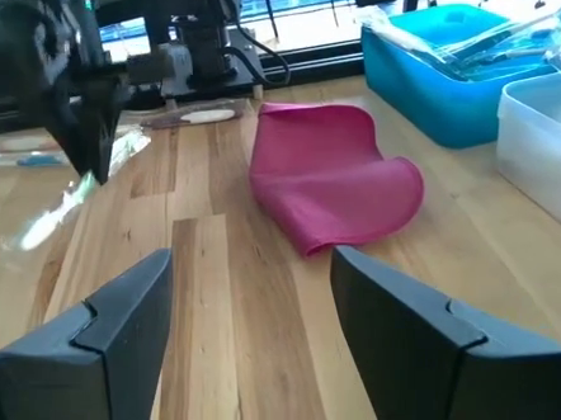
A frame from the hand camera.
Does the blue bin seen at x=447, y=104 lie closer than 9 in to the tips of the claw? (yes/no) No.
